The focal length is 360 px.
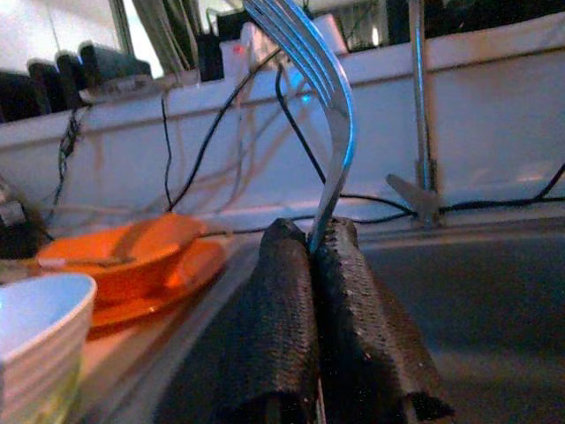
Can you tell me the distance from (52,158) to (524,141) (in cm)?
73.1

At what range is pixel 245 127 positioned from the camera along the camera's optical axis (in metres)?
0.517

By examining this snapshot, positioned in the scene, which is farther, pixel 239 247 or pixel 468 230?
pixel 239 247

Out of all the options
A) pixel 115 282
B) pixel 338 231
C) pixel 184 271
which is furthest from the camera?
pixel 184 271

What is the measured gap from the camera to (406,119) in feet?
1.526

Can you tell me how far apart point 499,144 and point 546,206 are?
0.099 meters

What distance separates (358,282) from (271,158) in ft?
1.538

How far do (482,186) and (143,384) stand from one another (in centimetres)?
46.2

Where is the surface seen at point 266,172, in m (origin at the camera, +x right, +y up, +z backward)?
(-0.024, 0.052, -0.538)

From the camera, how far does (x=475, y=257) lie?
0.412 meters

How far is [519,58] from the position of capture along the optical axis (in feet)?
1.388

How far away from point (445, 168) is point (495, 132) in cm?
7.3

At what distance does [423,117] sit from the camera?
16.81 inches

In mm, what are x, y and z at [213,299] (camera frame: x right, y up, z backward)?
(-70, -94, -360)

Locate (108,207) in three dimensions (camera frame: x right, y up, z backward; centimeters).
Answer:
(-30.1, -0.1, -60.9)

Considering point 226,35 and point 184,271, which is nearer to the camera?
point 184,271

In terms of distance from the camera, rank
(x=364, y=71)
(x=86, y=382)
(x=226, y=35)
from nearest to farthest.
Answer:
(x=86, y=382) → (x=364, y=71) → (x=226, y=35)

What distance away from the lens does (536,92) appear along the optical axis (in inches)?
16.89

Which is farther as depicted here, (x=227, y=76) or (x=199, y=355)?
(x=227, y=76)

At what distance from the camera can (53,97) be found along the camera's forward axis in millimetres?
662

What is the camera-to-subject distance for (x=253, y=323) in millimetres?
60

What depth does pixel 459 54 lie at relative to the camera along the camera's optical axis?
16.86 inches

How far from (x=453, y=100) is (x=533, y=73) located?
91 millimetres
